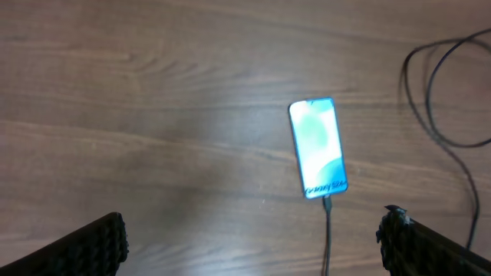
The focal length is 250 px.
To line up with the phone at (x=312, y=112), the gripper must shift right.
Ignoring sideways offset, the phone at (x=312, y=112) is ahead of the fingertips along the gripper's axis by 31.1 cm.
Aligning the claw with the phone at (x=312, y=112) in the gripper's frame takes 10.8 cm right and 6.8 cm down.
